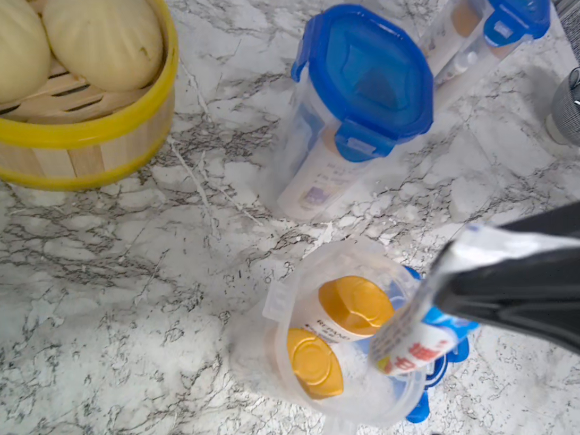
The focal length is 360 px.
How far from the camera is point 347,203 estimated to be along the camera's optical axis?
34.6 centimetres

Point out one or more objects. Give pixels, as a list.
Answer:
- toothpaste tube [415,338]

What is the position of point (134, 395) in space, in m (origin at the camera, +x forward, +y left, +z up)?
(0.229, 0.102, -0.110)

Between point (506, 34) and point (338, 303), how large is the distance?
0.285 m

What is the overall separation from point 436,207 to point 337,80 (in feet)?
0.798

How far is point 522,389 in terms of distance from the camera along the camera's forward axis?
13.73 inches

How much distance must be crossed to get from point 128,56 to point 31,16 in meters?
0.055

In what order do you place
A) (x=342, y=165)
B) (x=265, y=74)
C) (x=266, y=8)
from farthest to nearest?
(x=266, y=8) > (x=265, y=74) > (x=342, y=165)

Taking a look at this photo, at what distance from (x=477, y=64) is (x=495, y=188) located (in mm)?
158

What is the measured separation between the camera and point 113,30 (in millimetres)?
248

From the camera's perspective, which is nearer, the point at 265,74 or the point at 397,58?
the point at 397,58

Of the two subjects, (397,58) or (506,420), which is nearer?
(397,58)

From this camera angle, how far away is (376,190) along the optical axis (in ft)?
1.198

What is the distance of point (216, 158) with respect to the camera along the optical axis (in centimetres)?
31.2

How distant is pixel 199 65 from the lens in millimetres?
338

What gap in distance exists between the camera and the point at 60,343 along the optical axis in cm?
22.6

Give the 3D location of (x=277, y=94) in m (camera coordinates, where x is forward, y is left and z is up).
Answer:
(0.360, 0.011, 0.110)

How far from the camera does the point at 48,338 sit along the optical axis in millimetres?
224
